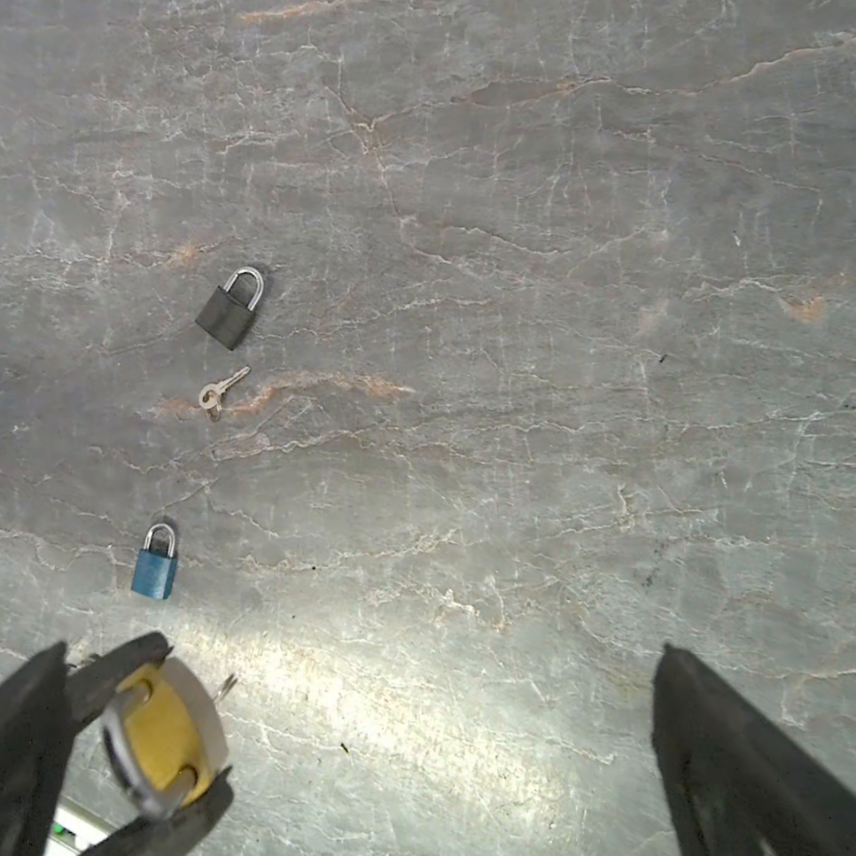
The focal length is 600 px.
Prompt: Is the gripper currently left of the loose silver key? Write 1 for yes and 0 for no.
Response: 0

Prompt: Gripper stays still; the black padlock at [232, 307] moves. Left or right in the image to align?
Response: right

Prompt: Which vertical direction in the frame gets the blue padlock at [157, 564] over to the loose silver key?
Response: up

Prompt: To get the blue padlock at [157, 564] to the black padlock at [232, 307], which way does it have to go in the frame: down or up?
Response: up

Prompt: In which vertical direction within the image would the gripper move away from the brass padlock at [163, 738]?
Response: up

